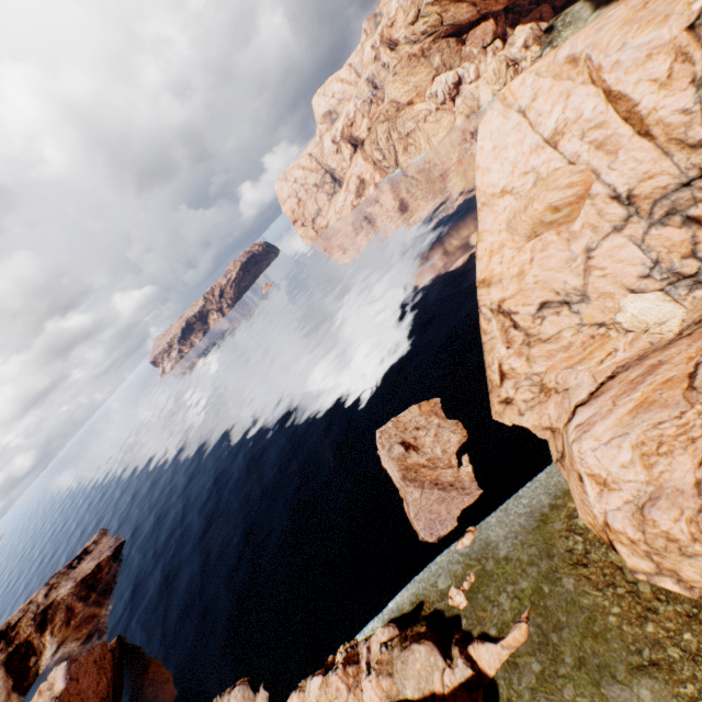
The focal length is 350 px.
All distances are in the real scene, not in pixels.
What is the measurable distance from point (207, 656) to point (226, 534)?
14.1m

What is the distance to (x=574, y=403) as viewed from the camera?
74.9 ft

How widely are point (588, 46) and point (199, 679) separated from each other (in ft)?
193

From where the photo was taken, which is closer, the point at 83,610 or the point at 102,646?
the point at 102,646

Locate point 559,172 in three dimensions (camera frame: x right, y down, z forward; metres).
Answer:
(13.83, -11.80, 23.23)

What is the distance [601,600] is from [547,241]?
2240cm

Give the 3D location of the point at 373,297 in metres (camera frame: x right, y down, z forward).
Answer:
(4.35, -10.29, 67.88)

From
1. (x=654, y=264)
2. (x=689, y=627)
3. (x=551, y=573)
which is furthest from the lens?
(x=654, y=264)

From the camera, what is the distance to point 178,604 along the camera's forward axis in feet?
150

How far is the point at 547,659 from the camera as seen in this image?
16922 millimetres

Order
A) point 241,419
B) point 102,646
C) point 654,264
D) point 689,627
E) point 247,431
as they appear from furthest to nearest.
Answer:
point 241,419 → point 247,431 → point 102,646 → point 654,264 → point 689,627

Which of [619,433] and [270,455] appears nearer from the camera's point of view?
[619,433]

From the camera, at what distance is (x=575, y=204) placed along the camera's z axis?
76.2 ft

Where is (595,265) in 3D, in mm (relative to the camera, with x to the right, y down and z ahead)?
(16633, -5794, 23922)

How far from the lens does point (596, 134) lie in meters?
20.6

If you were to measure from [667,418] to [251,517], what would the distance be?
46.2m

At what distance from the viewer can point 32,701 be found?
40.2 m

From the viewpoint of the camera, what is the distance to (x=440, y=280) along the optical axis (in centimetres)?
5441

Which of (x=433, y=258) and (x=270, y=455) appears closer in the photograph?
(x=270, y=455)

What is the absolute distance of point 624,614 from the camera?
16109 mm

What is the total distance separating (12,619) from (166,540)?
105ft

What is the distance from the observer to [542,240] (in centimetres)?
2650

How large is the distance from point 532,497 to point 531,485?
3.62ft
